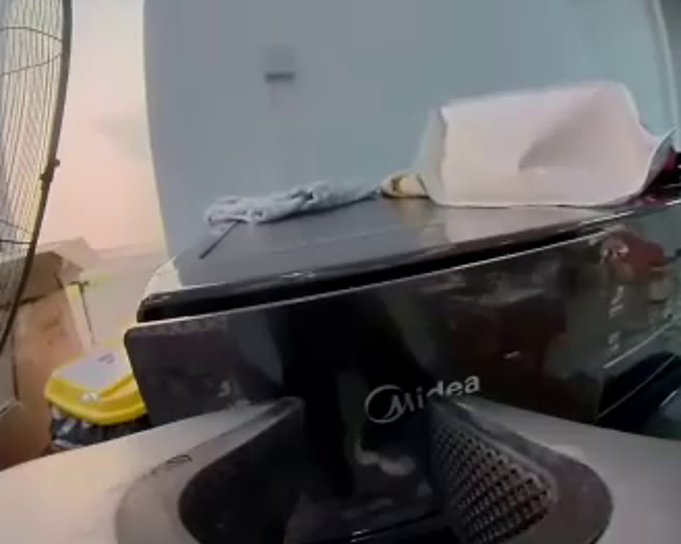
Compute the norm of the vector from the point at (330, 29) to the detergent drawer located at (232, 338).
The distance is about 974 millimetres.
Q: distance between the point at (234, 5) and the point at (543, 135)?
Just about 944 millimetres.
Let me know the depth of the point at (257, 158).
Maybe 818 millimetres.
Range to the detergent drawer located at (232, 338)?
The depth is 100 millimetres.
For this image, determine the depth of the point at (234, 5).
Roughly 688 millimetres from the viewpoint.
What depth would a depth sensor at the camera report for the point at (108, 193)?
The depth is 1060 millimetres.
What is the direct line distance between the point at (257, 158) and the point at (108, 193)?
About 725 millimetres.
